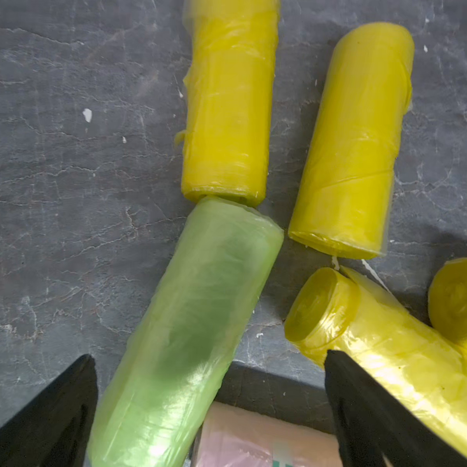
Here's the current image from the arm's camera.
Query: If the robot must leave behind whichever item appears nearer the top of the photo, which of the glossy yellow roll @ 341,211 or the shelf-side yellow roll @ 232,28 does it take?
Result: the glossy yellow roll
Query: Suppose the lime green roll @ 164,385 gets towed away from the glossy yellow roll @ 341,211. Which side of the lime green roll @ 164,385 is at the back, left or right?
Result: right
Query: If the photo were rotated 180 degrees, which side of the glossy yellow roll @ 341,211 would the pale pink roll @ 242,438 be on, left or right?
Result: right
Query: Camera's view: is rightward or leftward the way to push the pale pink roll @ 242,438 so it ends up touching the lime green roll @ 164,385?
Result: leftward
